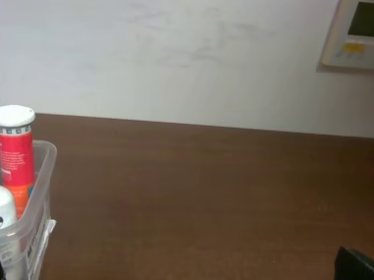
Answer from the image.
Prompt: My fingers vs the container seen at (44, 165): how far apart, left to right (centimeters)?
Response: left by 9.8 cm

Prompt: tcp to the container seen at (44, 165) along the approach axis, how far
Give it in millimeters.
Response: about 176 mm

